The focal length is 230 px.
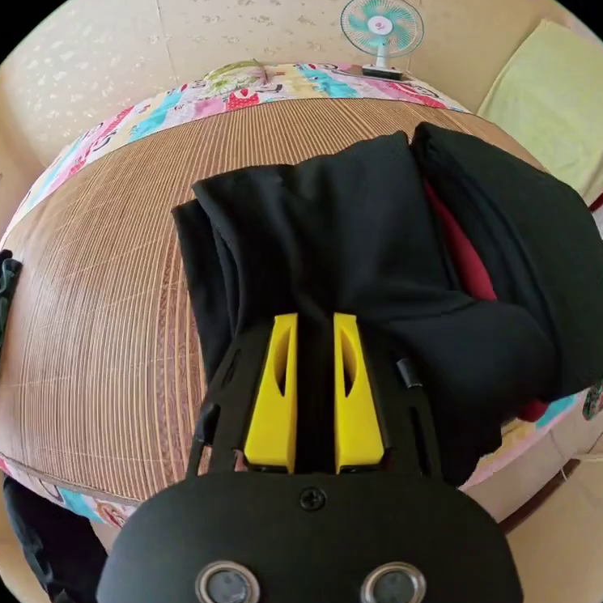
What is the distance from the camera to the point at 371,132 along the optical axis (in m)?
0.47

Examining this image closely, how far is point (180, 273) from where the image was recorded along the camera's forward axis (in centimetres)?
27.4

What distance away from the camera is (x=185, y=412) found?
0.19m

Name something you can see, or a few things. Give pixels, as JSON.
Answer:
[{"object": "black long sleeve", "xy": [376, 252]}]

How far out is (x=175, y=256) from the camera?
11.37 inches

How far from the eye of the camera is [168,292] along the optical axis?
0.26 metres

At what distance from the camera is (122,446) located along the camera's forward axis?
0.17 metres
